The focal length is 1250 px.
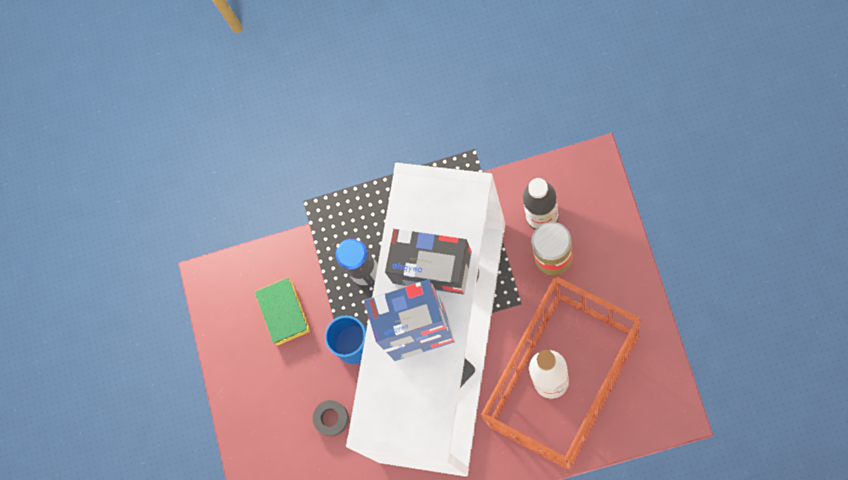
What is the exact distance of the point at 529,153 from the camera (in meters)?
3.021

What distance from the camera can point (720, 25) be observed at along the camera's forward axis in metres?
3.038

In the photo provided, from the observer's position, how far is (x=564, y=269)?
2171mm

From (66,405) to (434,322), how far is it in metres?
1.590

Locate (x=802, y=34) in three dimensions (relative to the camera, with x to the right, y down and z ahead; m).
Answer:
(0.911, -0.495, 3.004)

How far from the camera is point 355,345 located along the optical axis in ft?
7.233

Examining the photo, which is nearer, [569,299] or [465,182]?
[465,182]

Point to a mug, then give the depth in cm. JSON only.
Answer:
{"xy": [346, 339], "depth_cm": 220.9}

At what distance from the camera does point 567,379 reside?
2.080 m

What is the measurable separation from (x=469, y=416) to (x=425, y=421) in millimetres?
285

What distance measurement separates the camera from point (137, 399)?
2997 mm

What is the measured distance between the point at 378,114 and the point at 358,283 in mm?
958

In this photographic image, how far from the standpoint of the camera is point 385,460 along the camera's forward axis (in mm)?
2057

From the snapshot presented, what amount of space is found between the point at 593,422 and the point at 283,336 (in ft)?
1.838

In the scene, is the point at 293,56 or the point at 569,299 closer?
the point at 569,299

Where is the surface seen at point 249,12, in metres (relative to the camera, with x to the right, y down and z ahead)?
(-0.450, -0.587, 3.218)

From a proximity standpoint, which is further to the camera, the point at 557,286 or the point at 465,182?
the point at 557,286

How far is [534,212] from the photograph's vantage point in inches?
82.74
